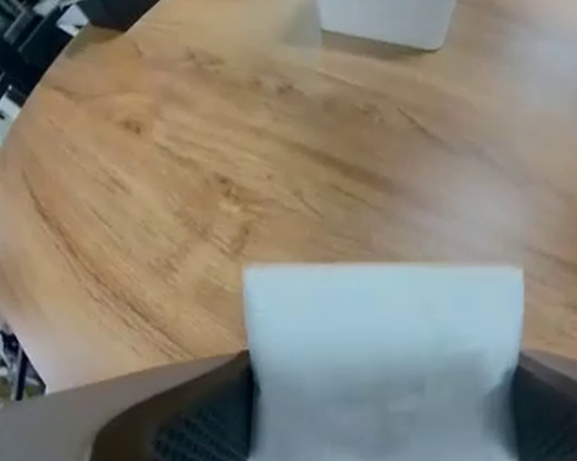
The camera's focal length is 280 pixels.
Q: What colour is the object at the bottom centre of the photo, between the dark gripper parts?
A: White, slightly bluish
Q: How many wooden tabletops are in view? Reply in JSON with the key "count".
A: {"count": 1}
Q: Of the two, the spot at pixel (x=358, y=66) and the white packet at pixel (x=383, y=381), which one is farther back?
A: the spot at pixel (x=358, y=66)
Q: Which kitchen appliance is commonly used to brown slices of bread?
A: A toaster
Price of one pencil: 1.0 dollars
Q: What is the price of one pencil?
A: 1.0 dollars
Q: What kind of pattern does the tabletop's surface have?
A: Wood grain
